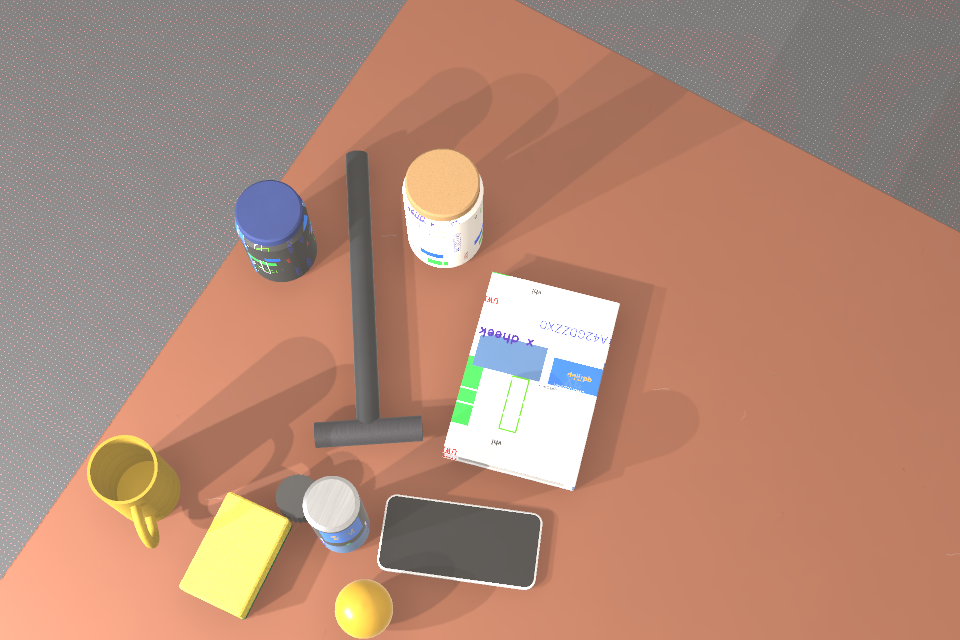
The sponge seen at (236, 555) lies at roughly 1.34 metres from the camera.
The actual distance between the ball seen at (363, 609) and the point at (742, 275) is close to 0.54 metres.
The distance from the camera to the hammer seen at (364, 331) is 1.42 metres.
Going straight from the can seen at (336, 514) to the hammer seen at (364, 331) covers 0.24 metres.
The direct distance between the point at (943, 0) and the sponge seen at (236, 555) works out to 1.85 metres.
Looking through the camera, the point at (943, 0) is about 2.56 metres away.
The ball seen at (363, 609) appears at a camera distance of 1.30 metres.
